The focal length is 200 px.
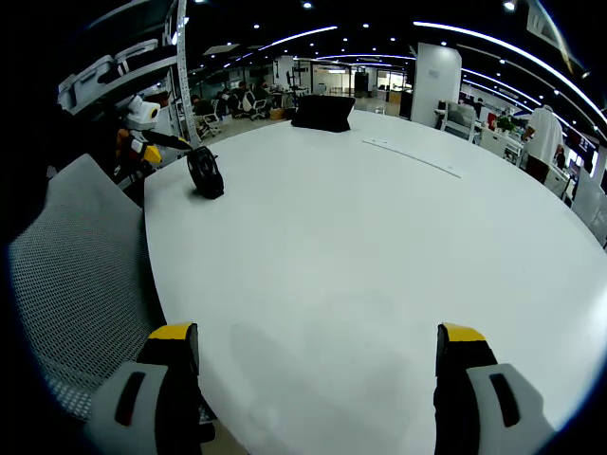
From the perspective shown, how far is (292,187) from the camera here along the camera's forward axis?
0.347 m

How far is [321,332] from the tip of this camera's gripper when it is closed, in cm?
4.5

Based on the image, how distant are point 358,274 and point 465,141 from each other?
1008 millimetres

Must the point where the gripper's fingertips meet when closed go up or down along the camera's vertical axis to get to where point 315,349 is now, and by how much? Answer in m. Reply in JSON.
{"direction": "down", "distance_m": 0.036}

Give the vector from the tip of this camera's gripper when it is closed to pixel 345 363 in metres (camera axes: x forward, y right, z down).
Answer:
(0.013, 0.024, 0.046)

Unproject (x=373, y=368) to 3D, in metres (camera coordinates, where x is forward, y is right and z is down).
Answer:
(0.133, 0.051, 0.111)

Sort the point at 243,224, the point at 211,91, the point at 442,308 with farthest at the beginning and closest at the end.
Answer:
the point at 211,91 > the point at 243,224 > the point at 442,308

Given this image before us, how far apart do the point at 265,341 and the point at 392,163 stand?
441 millimetres

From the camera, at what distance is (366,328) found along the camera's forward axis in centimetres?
16.1

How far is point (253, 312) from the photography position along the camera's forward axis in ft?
0.581

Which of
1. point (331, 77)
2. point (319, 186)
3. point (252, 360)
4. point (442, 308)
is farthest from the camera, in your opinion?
point (331, 77)

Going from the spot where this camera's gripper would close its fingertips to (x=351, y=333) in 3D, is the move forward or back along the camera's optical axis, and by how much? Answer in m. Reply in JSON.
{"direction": "forward", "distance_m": 0.034}

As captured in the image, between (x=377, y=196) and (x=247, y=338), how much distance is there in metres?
0.278

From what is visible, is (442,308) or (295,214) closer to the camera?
(442,308)

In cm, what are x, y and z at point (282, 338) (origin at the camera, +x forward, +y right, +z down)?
(15.8, -2.5, 9.3)

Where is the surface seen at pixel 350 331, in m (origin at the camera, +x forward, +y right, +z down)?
(0.160, 0.035, 0.087)

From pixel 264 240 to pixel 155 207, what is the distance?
0.992 feet

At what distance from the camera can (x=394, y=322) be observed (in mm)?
162

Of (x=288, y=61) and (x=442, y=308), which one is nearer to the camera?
(x=442, y=308)

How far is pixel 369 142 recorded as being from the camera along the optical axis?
54.0 centimetres

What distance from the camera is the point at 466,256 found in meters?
0.211

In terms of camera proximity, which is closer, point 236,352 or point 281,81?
point 236,352

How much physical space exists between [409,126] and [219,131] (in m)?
4.457

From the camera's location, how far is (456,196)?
0.323 m

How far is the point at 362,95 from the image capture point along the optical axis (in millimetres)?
5135

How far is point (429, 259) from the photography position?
8.43 inches

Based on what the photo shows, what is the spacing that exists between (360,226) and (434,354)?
0.184 meters
